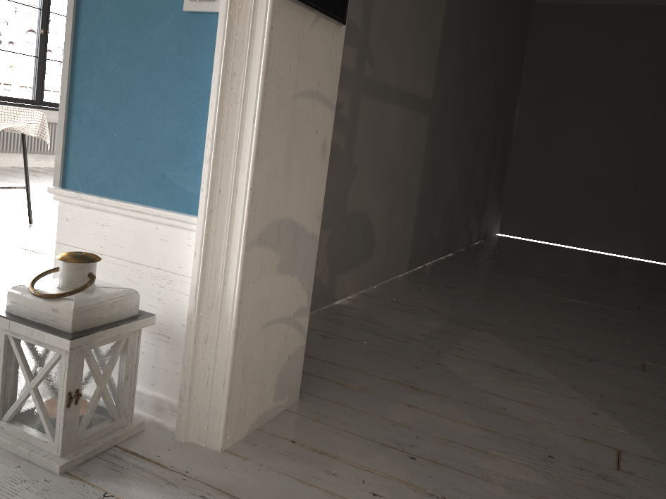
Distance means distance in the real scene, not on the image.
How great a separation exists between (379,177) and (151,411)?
210 centimetres

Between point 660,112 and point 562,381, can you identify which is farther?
point 660,112

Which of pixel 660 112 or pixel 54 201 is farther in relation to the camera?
pixel 660 112

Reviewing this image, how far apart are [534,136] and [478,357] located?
16.0 feet

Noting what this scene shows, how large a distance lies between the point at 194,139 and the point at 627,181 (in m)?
6.09

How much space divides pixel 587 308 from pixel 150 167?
3.11 m

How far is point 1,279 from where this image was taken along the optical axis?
9.59ft

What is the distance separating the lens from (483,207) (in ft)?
20.4

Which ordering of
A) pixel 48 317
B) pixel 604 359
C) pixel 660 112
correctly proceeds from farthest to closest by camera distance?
pixel 660 112, pixel 604 359, pixel 48 317

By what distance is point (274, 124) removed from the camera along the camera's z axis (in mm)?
1579

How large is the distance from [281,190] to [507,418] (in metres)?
1.11

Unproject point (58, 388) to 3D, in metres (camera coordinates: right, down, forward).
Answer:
(-0.65, 0.33, 1.51)

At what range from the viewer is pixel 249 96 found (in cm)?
151

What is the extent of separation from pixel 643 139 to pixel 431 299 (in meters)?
4.18

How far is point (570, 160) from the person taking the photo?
6824 mm

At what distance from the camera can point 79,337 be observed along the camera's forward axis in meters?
1.43

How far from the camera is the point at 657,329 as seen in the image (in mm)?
3636

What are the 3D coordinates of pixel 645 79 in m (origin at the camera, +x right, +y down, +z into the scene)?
(3.25, -1.78, 6.42)

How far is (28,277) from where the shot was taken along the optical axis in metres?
3.01

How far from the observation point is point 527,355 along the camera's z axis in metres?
2.83

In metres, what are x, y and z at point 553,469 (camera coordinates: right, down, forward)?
(0.62, 0.62, 1.81)

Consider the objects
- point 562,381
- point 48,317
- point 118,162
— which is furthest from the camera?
point 562,381
